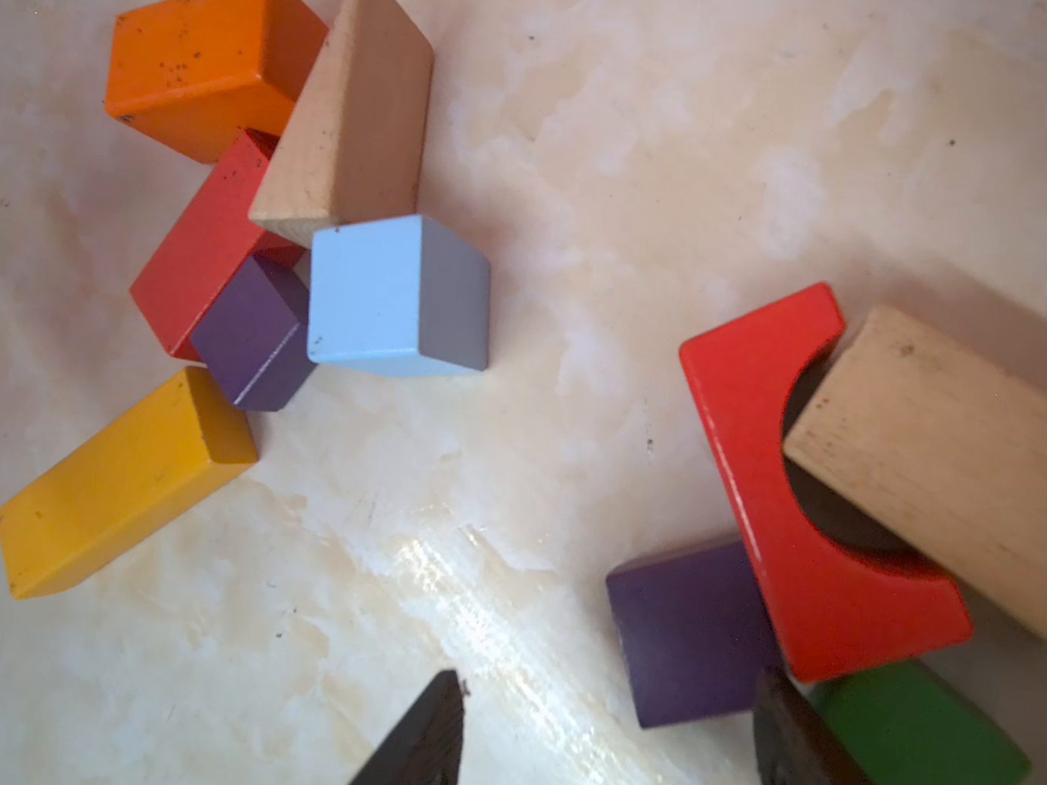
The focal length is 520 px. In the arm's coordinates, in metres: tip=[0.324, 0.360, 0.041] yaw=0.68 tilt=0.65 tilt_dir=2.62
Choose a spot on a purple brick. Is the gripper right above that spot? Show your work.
Purple brick: at (699, 645)
Where the gripper would land: (619, 679)
Gap right in the image: about 0.016 m
Gap up in the image: about 0.007 m
Image right, in the arm's axes = (cos(yaw), sin(yaw)) = (cos(0.68), sin(0.68)) = (0.778, 0.629)
Image up, in the arm's axes = (-sin(yaw), cos(yaw)) = (-0.629, 0.778)
Move = gap right * image right + gap up * image up = 0.016 * (0.778, 0.629) + 0.007 * (-0.629, 0.778) = (0.008, 0.016) m
New position = tip + move = (0.324, 0.360) + (0.008, 0.016) = (0.332, 0.376) m
Length of the move = sqrt(0.008^2 + 0.016^2) = 0.018 m
Lined up (within 0.02 m)? 0.018 < 0.02, so yes
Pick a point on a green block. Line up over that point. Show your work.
Green block: at (936, 758)
Where the gripper would land: (619, 679)
Gap right in the image: about 0.056 m
Gap up in the image: about -0.008 m
Image right, in the arm's axes = (cos(yaw), sin(yaw)) = (cos(0.68), sin(0.68)) = (0.778, 0.629)
Image up, in the arm's axes = (-sin(yaw), cos(yaw)) = (-0.629, 0.778)
Move = gap right * image right + gap up * image up = 0.056 * (0.778, 0.629) + (-0.008) * (-0.629, 0.778) = (0.049, 0.029) m
New position = tip + move = (0.324, 0.360) + (0.049, 0.029) = (0.373, 0.389) m
Length of the move = sqrt(0.049^2 + 0.029^2) = 0.057 m
Lined up to begin with (within 0.02 m)? 0.057 >= 0.02, so no
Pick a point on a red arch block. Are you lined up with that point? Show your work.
Red arch block: at (859, 609)
Where the gripper would land: (619, 679)
Gap right in the image: about 0.043 m
Gap up in the image: about 0.018 m
Image right, in the arm's axes = (cos(yaw), sin(yaw)) = (cos(0.68), sin(0.68)) = (0.778, 0.629)
Image up, in the arm's axes = (-sin(yaw), cos(yaw)) = (-0.629, 0.778)
Move = gap right * image right + gap up * image up = 0.043 * (0.778, 0.629) + 0.018 * (-0.629, 0.778) = (0.022, 0.041) m
New position = tip + move = (0.324, 0.360) + (0.022, 0.041) = (0.346, 0.401) m
Length of the move = sqrt(0.022^2 + 0.041^2) = 0.047 m
Lined up (within 0.02 m)? 0.047 >= 0.02, so no
